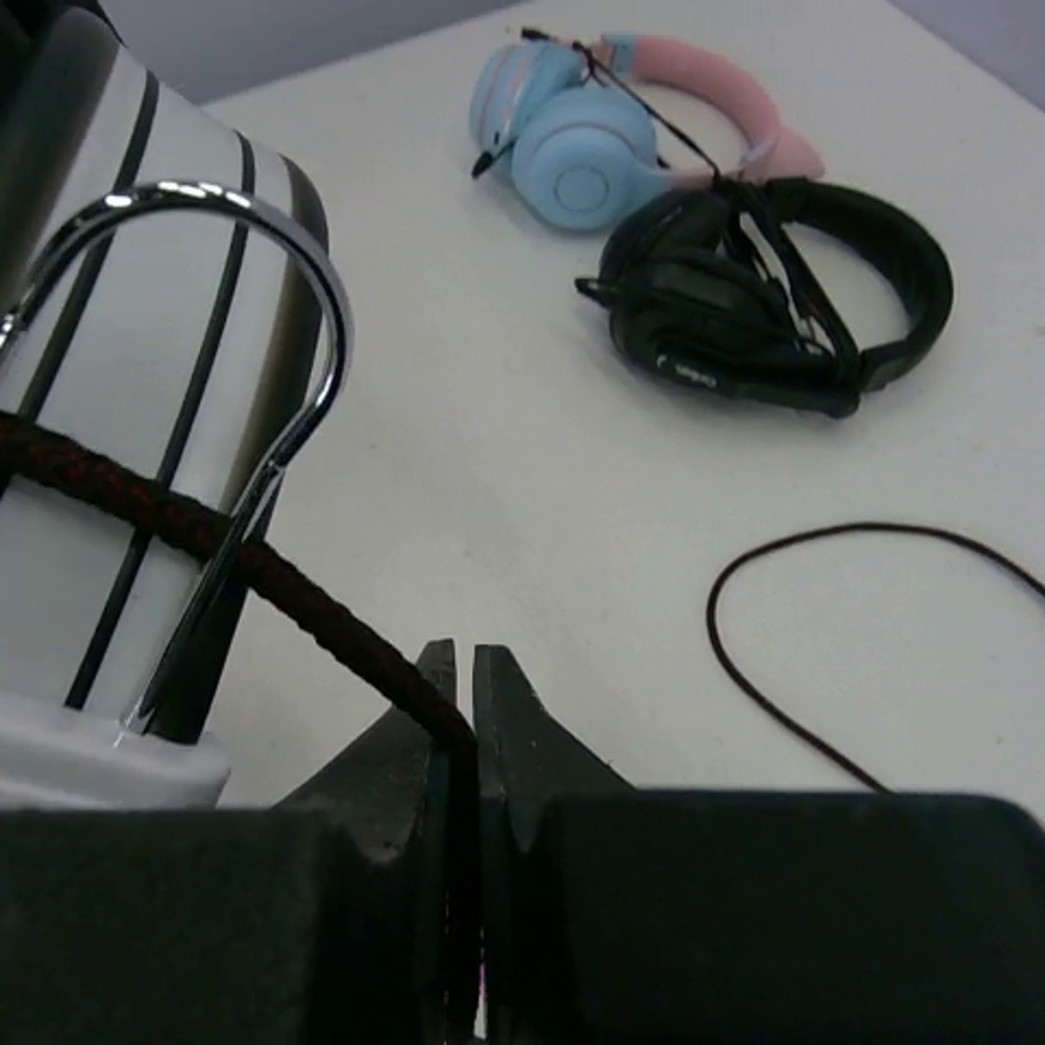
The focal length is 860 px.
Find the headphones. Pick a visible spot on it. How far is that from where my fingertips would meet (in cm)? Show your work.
Where the fingertips would meet: pixel (460, 663), depth ≈ 14.9 cm
Headphones: pixel (560, 125), depth ≈ 50.2 cm
Forward = object depth - fingertip depth = 50.2 - 14.9 = 35.3 cm
Right of the fingertips ≈ 5.4 cm
Down from the fingertips ≈ -26.1 cm
Total distance = √(forward² + right² + down²) = √(35.3² + 5.4² + (-26.1)²) = 44.2 cm
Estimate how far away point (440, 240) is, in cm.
55.8
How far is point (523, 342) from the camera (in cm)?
51.2
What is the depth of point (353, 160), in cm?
60.1
